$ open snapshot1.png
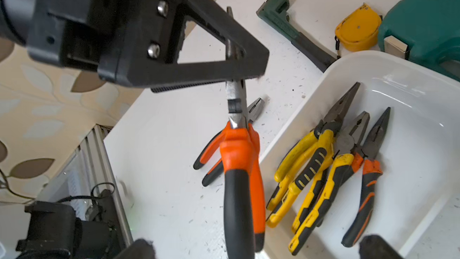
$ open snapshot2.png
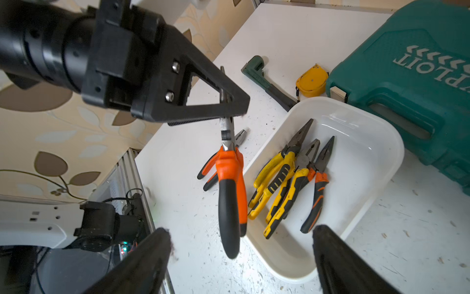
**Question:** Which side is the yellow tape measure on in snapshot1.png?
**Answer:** right

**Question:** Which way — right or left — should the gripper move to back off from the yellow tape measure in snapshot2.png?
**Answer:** left

